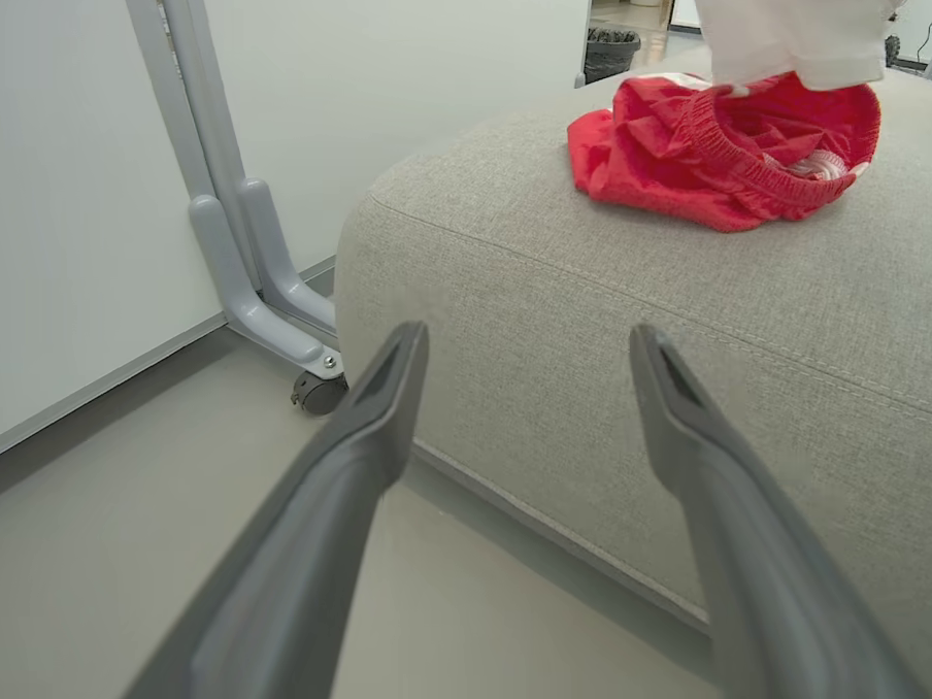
The seat near (783, 348) and the grey wheeled frame leg near (222, 260) differ in depth, and the closer of them is the seat.
The estimated length of the crumpled red garment near (710, 153) is 21.4cm.
The physical width of the crumpled red garment near (710, 153) comes out to 9.1cm.
The depth of the crumpled red garment near (710, 153) is 30.5cm.
